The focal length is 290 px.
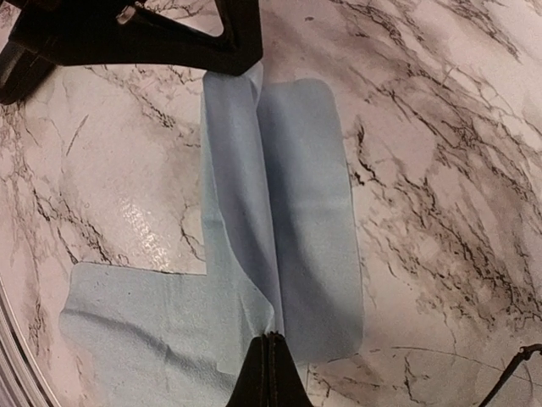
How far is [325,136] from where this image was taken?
13.4 centimetres

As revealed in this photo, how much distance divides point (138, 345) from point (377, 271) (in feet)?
0.40

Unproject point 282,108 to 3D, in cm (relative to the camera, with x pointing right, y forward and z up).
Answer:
(0.9, 13.9, 4.5)

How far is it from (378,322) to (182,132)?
13.3 cm

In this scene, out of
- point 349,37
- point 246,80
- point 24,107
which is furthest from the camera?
point 24,107

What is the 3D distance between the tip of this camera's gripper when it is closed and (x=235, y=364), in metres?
0.04

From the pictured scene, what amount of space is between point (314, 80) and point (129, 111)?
0.10 metres

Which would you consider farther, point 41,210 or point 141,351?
point 41,210

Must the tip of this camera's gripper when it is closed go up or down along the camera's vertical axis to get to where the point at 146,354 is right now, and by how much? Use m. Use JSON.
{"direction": "down", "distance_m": 0.026}

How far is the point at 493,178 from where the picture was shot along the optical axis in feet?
0.39

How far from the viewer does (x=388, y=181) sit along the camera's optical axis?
12.7 cm

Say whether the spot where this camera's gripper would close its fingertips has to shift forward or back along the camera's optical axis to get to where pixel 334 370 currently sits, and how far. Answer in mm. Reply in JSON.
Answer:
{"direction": "forward", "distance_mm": 22}

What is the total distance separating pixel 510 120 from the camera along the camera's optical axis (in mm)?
121

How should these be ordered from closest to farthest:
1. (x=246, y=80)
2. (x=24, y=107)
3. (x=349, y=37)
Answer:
(x=246, y=80), (x=349, y=37), (x=24, y=107)

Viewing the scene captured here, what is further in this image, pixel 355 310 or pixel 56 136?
pixel 56 136

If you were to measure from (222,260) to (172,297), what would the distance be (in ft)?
0.10

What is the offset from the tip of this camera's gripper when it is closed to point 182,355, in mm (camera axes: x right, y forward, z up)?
(-41, 31, -23)

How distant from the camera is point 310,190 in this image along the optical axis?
0.430ft

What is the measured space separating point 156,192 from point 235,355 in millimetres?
88

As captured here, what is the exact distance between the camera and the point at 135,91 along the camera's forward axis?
15.5 cm

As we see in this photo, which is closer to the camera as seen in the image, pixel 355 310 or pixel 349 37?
pixel 355 310

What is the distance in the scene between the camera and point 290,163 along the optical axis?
134 mm

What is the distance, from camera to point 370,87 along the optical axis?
0.14m

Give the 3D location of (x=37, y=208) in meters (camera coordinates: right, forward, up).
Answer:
(-0.150, 0.154, -0.004)

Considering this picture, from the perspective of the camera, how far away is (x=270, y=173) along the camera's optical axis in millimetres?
135

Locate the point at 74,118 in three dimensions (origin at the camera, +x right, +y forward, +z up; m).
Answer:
(-0.125, 0.160, 0.055)

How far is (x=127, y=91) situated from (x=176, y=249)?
10.0 centimetres
